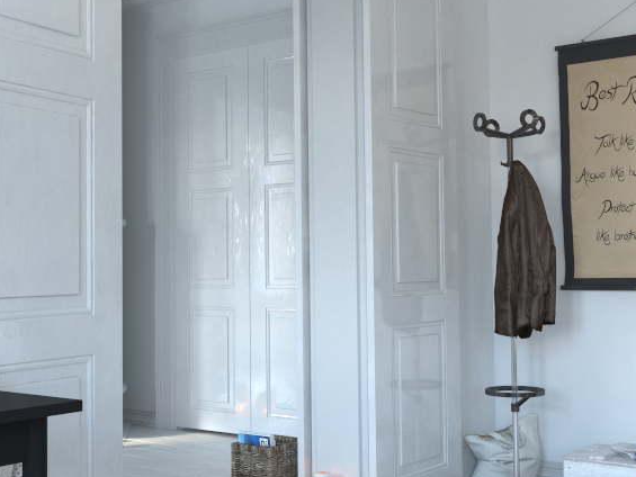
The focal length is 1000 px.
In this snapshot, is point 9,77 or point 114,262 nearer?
point 9,77

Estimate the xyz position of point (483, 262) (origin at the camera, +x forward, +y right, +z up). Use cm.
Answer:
(480, 80, -12)

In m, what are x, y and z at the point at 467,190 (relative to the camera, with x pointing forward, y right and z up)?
(4.70, 0.71, 0.23)

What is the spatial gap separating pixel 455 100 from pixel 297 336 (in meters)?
1.28

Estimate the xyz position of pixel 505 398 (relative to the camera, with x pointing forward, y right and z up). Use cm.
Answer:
(481, 90, -77)

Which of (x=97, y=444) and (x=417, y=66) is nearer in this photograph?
(x=97, y=444)

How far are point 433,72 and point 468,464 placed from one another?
1788 millimetres

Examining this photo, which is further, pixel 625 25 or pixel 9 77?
pixel 625 25

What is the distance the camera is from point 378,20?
3992 mm

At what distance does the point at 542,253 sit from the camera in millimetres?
4196

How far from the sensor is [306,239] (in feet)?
13.7

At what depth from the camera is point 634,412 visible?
14.5 ft

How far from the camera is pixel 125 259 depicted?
21.8 feet

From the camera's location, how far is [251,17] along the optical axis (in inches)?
232

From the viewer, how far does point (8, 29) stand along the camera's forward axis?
2556 mm

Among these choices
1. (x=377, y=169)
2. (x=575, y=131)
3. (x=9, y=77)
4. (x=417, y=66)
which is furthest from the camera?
(x=575, y=131)

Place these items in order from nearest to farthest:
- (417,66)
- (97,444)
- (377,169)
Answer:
(97,444)
(377,169)
(417,66)

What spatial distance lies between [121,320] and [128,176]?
151 inches

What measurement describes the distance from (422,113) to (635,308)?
129 cm

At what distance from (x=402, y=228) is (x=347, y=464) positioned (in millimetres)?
970

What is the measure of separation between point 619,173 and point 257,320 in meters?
2.33

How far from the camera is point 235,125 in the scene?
5.98 meters

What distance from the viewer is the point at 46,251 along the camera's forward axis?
2.65m
